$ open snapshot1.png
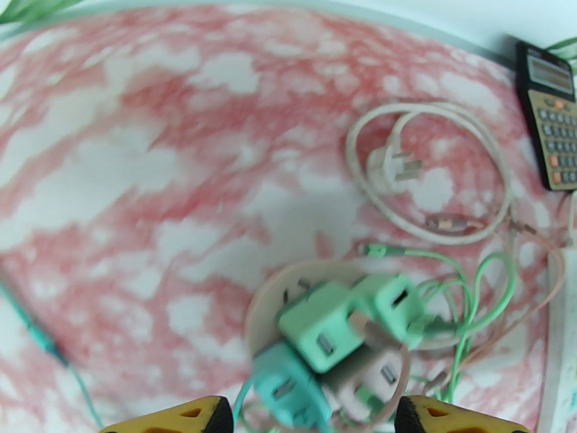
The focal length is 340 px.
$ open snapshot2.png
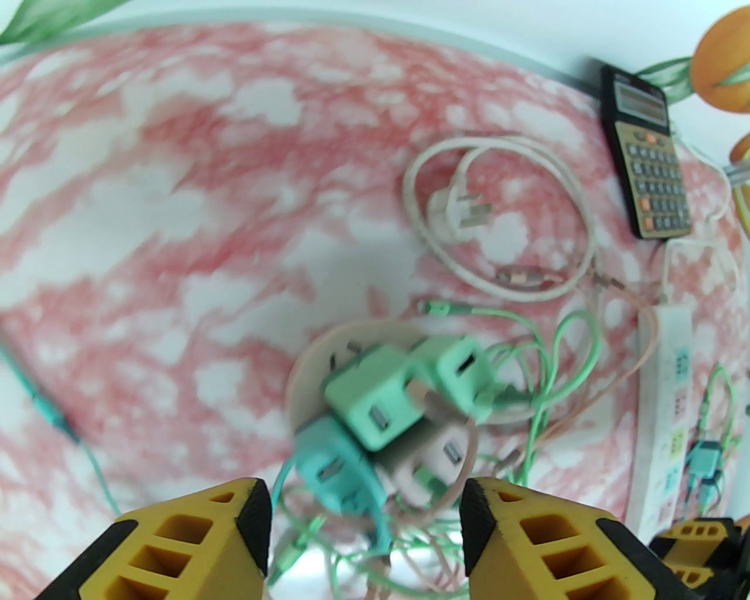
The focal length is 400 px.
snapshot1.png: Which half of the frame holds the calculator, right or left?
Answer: right
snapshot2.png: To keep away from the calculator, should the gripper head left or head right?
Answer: left
